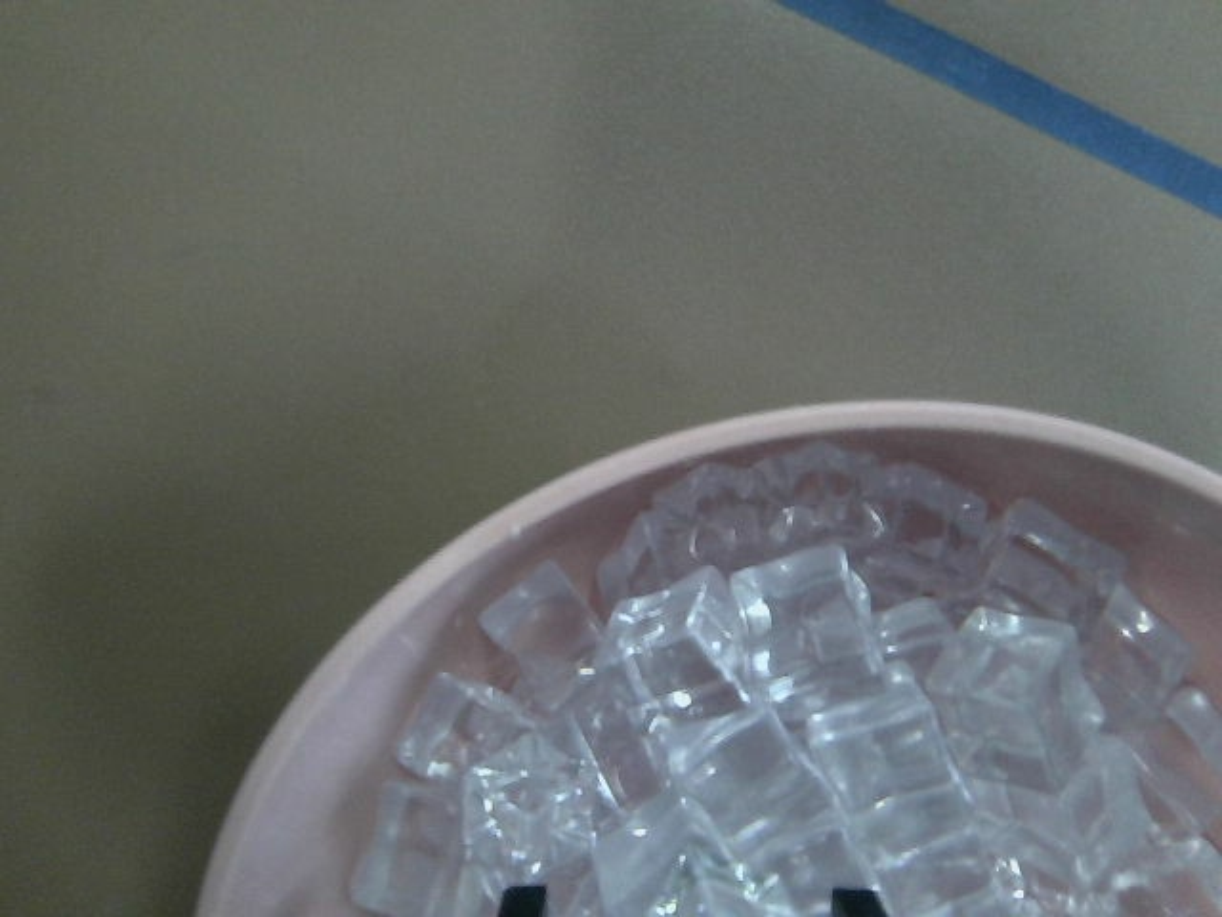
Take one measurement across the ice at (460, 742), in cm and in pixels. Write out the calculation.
Actual size ≈ 1.9 cm
Opposite edges: (442, 777), (490, 688)
Size in pixels = sqrt((490 - 442)^2 + (777 - 688)^2) = 101 px
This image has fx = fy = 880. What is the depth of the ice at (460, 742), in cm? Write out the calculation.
Distance from the camera = focal length * actual size / size in pixels = 880 * 1.9 / 101 = 16.6 cm
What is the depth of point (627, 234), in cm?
20.6
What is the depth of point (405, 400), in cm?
21.2
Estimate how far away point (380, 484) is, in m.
0.215
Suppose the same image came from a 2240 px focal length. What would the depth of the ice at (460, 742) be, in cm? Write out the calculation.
Distance from the camera = focal length * actual size / size in pixels = 2240 * 1.9 / 101 = 42.1 cm
